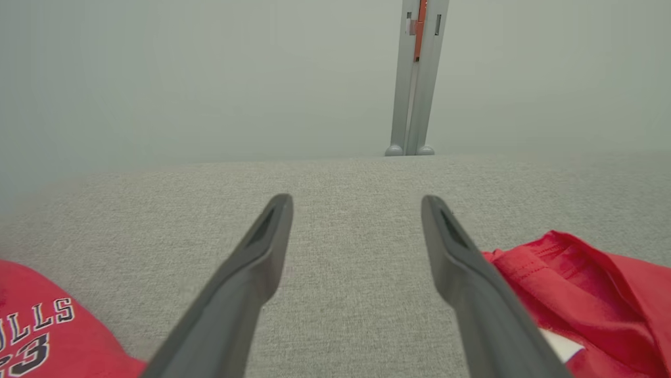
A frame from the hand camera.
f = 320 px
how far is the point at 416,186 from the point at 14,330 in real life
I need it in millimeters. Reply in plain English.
The point at 14,330 and the point at 416,186 sit about 319 millimeters from each other.

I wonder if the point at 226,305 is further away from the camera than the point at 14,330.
No.

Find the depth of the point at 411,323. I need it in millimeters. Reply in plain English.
Relative to the camera, the point at 411,323 sits at a depth of 192 millimeters.

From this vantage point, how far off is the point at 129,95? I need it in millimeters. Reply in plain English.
Seen from the camera, the point at 129,95 lies at a depth of 614 millimeters.

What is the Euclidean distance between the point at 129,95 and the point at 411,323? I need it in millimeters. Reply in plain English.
The direct distance between the point at 129,95 and the point at 411,323 works out to 661 millimeters.

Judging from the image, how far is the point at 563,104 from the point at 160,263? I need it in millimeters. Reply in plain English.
The vector from the point at 563,104 to the point at 160,263 has a length of 790 millimeters.

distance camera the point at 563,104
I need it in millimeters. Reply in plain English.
From the lens, the point at 563,104 is about 664 millimeters away.

